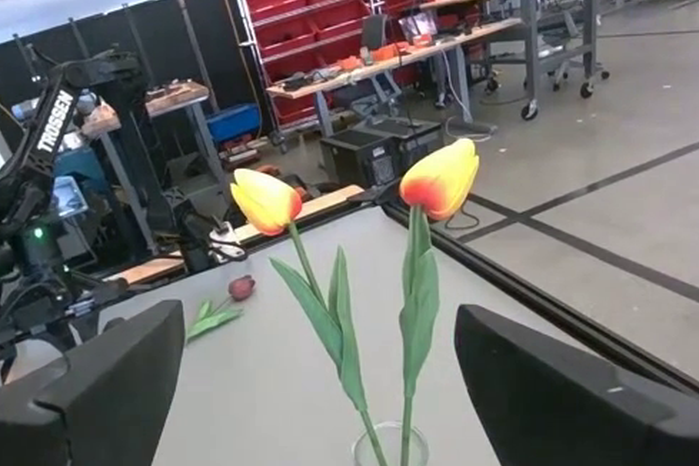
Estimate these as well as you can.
Prompt: Need to know how long the yellow tulip at pixel column 268, row 199 is before moving on. Use mm. Just the number.
Response: 47

Prompt: To pick up the yellow tulip at pixel column 268, row 199, how wide is it across (mm)? Just the number.
Response: 30

Prompt: how far the green stem at pixel column 293, row 229 from the broad green leaf at pixel column 325, row 325
Use mm. Just the number.
Response: 63

